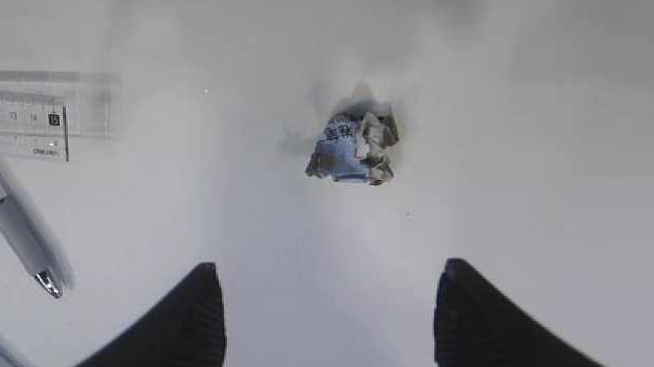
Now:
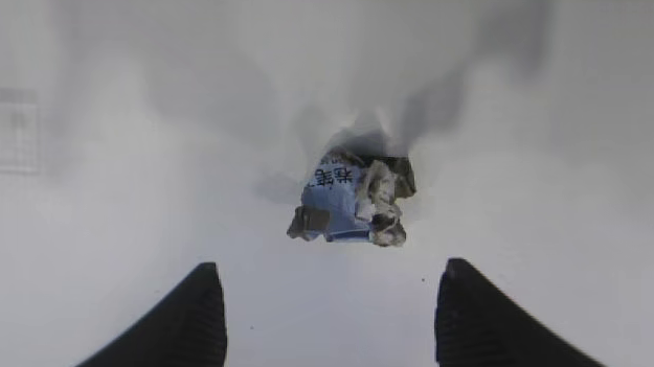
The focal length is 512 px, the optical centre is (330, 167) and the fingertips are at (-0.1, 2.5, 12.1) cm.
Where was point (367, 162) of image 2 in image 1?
[362, 116]
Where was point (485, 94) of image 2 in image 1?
[439, 55]
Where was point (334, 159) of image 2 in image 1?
[338, 118]
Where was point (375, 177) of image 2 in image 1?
[367, 124]
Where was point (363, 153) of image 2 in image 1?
[359, 115]
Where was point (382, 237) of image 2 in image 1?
[374, 173]
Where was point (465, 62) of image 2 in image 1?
[422, 30]
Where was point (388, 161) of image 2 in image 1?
[378, 117]
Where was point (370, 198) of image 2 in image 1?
[365, 139]
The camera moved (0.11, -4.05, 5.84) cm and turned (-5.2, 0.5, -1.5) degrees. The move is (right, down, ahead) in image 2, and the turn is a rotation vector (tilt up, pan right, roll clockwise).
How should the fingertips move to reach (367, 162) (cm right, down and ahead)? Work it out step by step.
In image 1: (362, 116)
Lens distortion: small
With the camera's turn undone = (362, 116) rotated by (5.2, -0.5, 1.5) degrees = (360, 69)
Parallax in y = 69 - 162 = -93 px
Pixels from centre = 69 - 167 = -98 px
Depth = (focal length * move down - pixels from centre * move ahead) / parallax = (512 * (-4.05) - (-98) * 5.84) / (-93) = (-2073.6 - (-572.32)) / (-93) = -1501.28 / (-93) = 16.1 cm
Right of the camera = (x - centre x) * depth / focal length = (367 - 330) * 16.1 / 512 = 1.2 cm
Down from the camera = (y - centre y) * depth / focal length = (162 - 167) * 16.1 / 512 = -0.2 cm
Offset = (right, down, depth) - fingertips = (1.2, -0.2, 16.1) - (-0.1, 2.5, 12.1) = (1.3, -2.7, 4.0) cm
Would the fingertips close on that exact spot? no
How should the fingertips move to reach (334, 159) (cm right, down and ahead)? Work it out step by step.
In image 1: (338, 118)
Lens distortion: small
With the camera's turn undone = (338, 118) rotated by (5.2, -0.5, 1.5) degrees = (336, 71)
Parallax in y = 71 - 159 = -88 px
Pixels from centre = 71 - 167 = -96 px
Depth = (focal length * move down - pixels from centre * move ahead) / parallax = (512 * (-4.05) - (-96) * 5.84) / (-88) = (-2073.6 - (-560.64)) / (-88) = -1512.96 / (-88) = 17.2 cm
Right of the camera = (x - centre x) * depth / focal length = (334 - 330) * 17.2 / 512 = 0.1 cm
Down from the camera = (y - centre y) * depth / focal length = (159 - 167) * 17.2 / 512 = -0.3 cm
Offset = (right, down, depth) - fingertips = (0.1, -0.3, 17.2) - (-0.1, 2.5, 12.1) = (0.2, -2.8, 5.1) cm
Would the fingertips close on that exact spot? no
